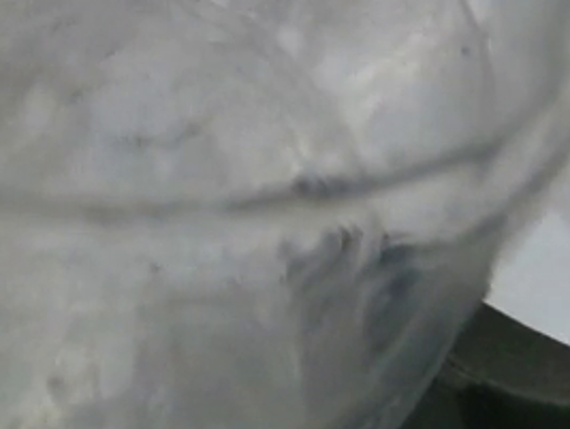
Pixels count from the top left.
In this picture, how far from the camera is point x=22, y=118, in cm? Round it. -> 28 centimeters
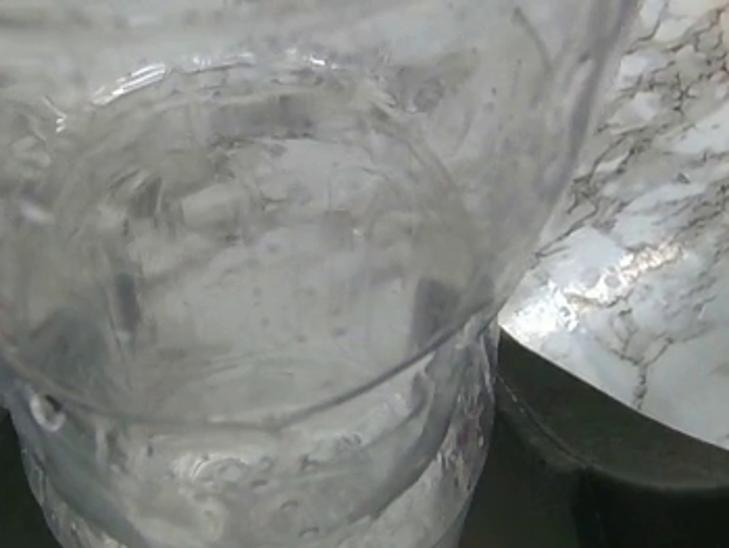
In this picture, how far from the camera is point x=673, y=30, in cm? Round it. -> 47 centimeters
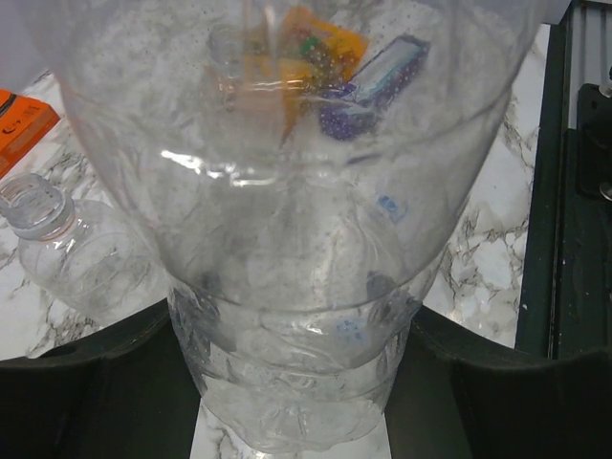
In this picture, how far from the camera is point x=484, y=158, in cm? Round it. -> 46 centimeters
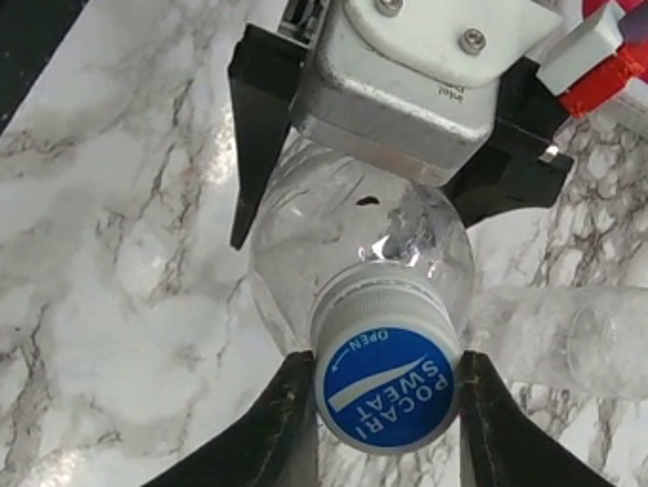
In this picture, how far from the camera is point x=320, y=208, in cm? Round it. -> 19 centimeters
